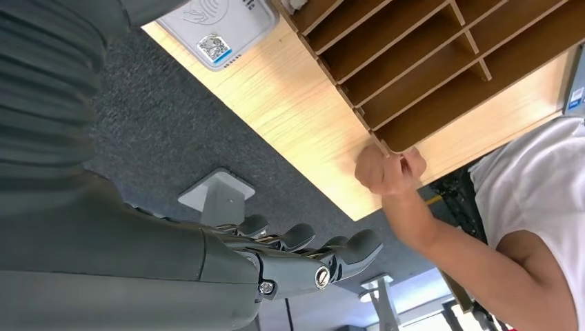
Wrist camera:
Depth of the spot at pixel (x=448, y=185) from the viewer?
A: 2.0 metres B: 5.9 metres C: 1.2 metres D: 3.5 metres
A

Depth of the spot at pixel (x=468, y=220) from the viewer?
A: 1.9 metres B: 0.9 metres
A

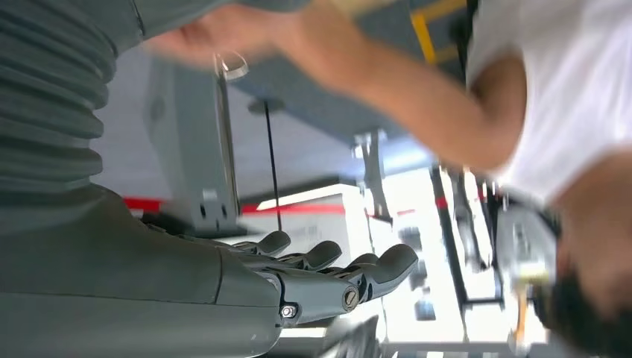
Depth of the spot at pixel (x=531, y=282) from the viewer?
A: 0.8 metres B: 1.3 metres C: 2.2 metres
B

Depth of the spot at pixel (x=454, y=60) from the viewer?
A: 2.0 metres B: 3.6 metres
A

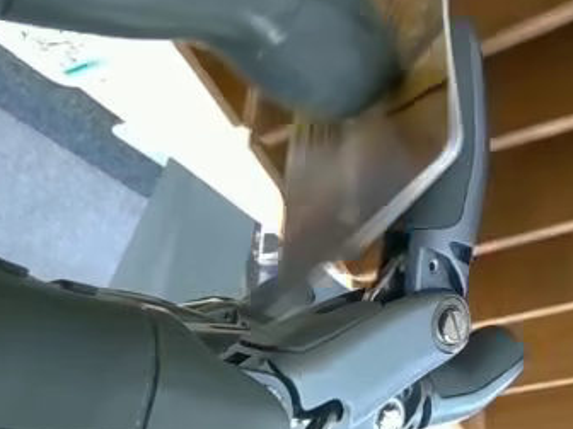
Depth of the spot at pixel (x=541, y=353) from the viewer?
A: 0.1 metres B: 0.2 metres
B

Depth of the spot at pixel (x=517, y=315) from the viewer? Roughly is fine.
0.2 metres

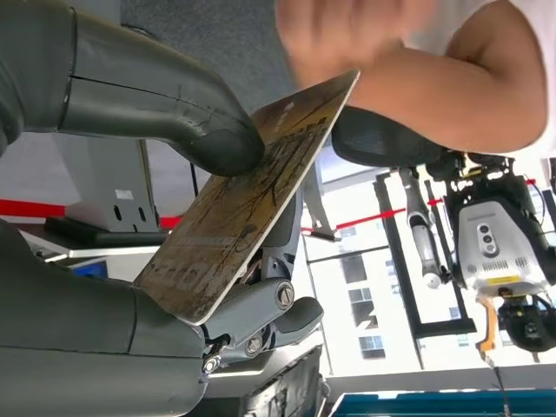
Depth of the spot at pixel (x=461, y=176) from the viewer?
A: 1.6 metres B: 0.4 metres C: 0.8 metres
A

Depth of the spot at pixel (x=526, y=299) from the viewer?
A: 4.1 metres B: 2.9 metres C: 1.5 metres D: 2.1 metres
C

